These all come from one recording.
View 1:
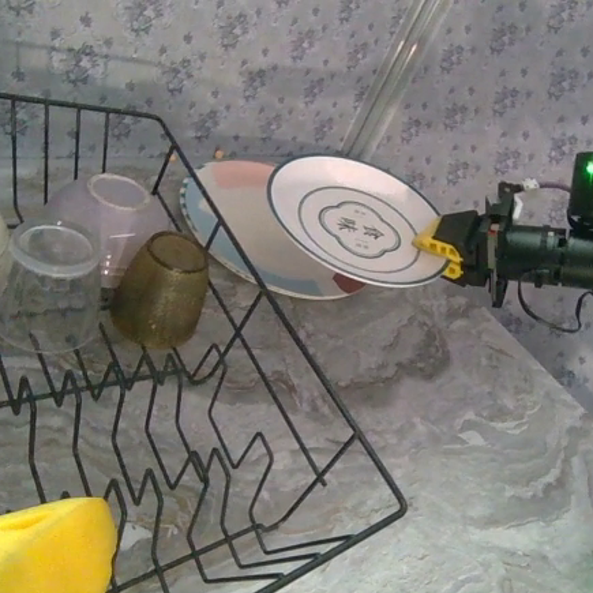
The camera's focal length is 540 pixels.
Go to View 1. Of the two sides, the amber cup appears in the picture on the left.
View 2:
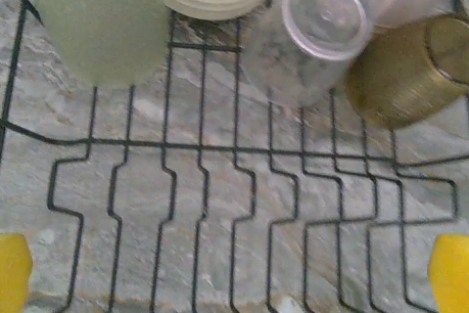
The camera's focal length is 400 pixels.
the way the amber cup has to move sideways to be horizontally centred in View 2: left.
